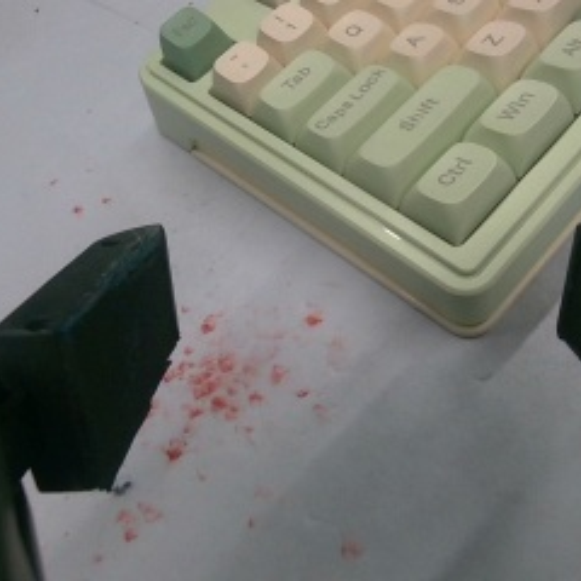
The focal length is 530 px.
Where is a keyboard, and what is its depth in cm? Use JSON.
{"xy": [432, 124], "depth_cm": 12.7}
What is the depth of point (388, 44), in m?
0.15
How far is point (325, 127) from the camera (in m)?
0.14
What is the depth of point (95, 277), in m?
0.08
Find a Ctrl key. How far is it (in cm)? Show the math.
Location: (468, 182)
Edges: (425, 227), (495, 156)
Size in pixels = √((495 - 425)² + (227 - 156)²) = 100 px
Physical size ≈ 2.2 cm
Distance = focal length × physical size / size in pixels = 530 × 2.2 / 100 = 11.7 cm
